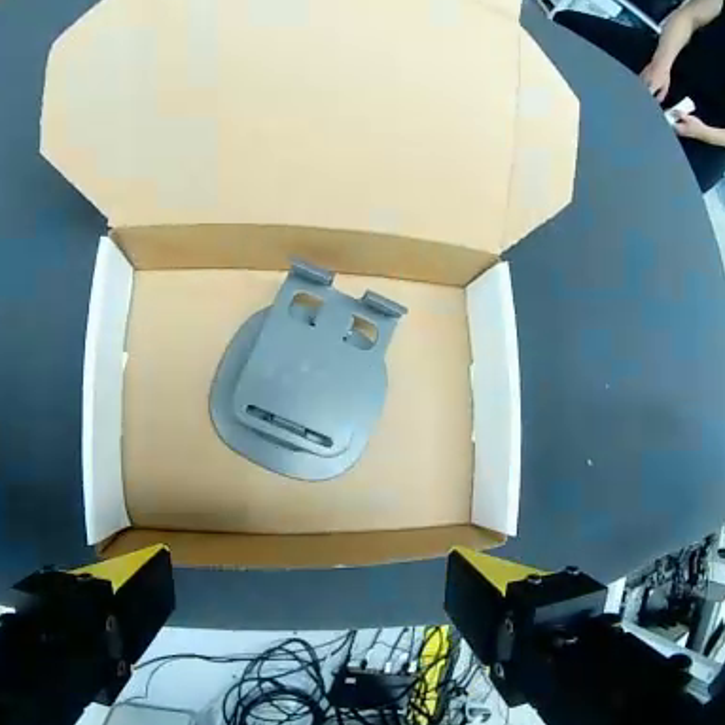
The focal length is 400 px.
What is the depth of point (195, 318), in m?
0.189
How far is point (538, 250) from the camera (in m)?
0.221
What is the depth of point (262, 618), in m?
0.190
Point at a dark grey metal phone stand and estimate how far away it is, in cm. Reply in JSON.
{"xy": [301, 377], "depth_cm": 17.5}
